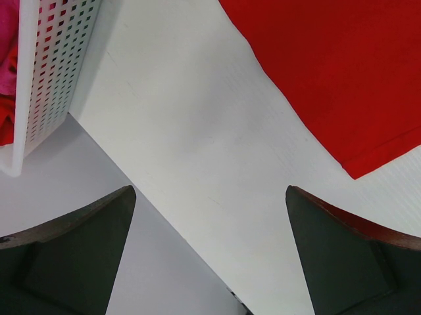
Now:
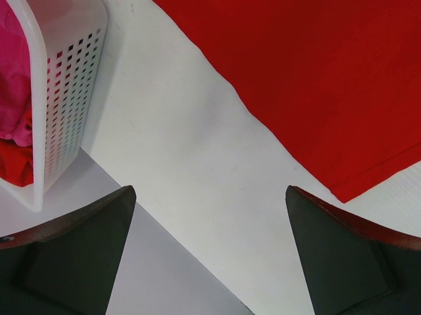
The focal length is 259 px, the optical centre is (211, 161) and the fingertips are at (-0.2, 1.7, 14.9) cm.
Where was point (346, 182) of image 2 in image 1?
[359, 156]
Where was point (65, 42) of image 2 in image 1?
out of view
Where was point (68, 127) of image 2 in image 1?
[55, 88]
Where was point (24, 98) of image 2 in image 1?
[10, 34]
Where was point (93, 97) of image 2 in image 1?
[88, 53]
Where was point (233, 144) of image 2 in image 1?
[240, 111]
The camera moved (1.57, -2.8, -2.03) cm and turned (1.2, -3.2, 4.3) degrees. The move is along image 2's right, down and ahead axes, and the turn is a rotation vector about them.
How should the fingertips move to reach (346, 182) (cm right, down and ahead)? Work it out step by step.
Match in image 1: (359, 156)
Lens distortion: small
Without the rotation = (359, 156) rotated by (-1.2, 3.2, -4.3) degrees = (378, 149)
Shift in y = 149 - 182 = -33 px
Pixels from centre = 149 - 161 = -12 px
Depth = (focal length × move down - pixels from centre × move ahead) / shift = (259 × (-2.8) - (-12) × (-2.03)) / (-33) = (-725.2 - 24.36) / (-33) = -749.56 / (-33) = 22.7 cm
Right of the camera = (x - centre x) × depth / focal length = (346 - 211) × 22.7 / 259 = 11.8 cm
Down from the camera = (y - centre y) × depth / focal length = (182 - 161) × 22.7 / 259 = 1.8 cm
From the fingertips = (right, down, depth) - fingertips = (11.8, 1.8, 22.7) - (-0.2, 1.7, 14.9) = (12.0, 0.1, 7.8) cm
Would closing now pinch that exact spot? no
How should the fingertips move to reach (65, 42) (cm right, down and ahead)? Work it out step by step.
Match in image 1: out of view, so can't triangulate
Depth ≈ 20.1 cm
Right of the camera ≈ -11.5 cm
Down from the camera ≈ -9.4 cm
From the fingertips = (right, down, depth) - fingertips = (-11.5, -9.4, 20.1) - (-0.2, 1.7, 14.9) = (-11.3, -11.1, 5.2) cm
Would closing now pinch that exact spot? no
